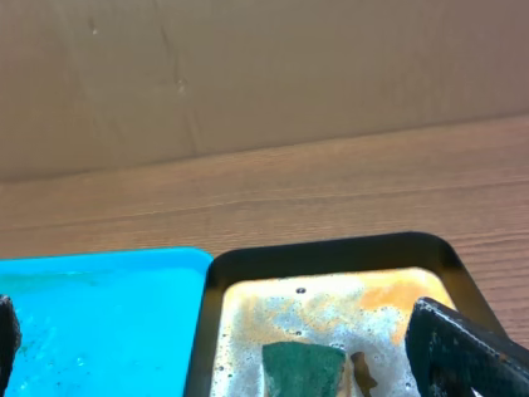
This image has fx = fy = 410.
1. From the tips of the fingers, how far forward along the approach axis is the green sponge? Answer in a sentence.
In the gripper's forward direction, the gap from the tips to the green sponge measures 10.6cm.
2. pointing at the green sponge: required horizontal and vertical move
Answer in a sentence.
Getting the TCP in line with the green sponge takes 5.8cm right and 14.3cm down.
